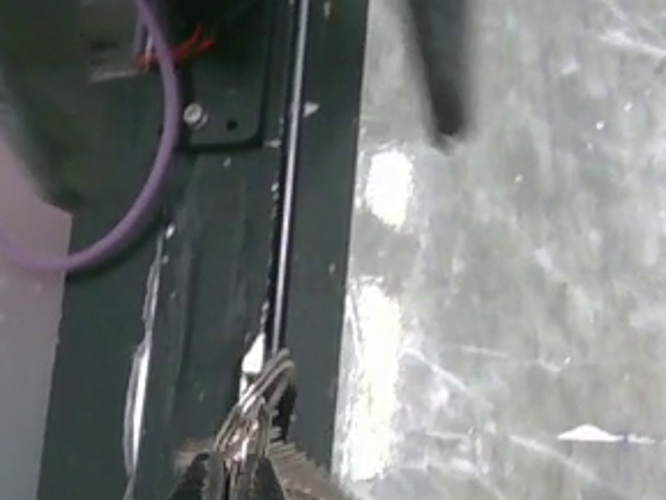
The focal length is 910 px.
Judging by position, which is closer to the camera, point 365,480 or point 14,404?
point 365,480

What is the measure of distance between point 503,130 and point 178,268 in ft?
0.58

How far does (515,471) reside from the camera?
0.40m

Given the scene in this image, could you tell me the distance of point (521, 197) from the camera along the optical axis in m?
0.45

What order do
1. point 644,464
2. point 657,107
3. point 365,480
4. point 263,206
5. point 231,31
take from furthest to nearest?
point 231,31 > point 263,206 > point 657,107 > point 365,480 > point 644,464

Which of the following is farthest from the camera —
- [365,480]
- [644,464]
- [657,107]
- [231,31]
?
[231,31]

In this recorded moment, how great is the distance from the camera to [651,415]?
39.6cm

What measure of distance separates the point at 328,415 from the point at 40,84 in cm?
33.4

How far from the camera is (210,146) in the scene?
0.49 metres

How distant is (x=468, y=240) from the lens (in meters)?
0.45

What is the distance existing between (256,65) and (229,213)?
0.272 feet

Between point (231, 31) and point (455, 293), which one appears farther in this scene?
point (231, 31)

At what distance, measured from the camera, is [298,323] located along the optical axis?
0.45 metres

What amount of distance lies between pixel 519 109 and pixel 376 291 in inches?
4.46

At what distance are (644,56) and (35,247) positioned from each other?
330mm

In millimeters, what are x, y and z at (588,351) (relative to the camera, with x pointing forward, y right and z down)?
(413, 114, 46)

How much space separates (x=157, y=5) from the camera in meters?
0.50

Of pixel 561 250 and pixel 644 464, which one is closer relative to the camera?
pixel 644 464

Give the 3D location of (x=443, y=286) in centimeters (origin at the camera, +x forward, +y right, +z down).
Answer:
(44.1, 5.2, 1.8)

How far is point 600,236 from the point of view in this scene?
1.411ft

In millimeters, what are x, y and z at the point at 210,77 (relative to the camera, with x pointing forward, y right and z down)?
(507, -68, -93)

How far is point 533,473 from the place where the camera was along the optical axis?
39.9 centimetres

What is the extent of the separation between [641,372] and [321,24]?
250 millimetres
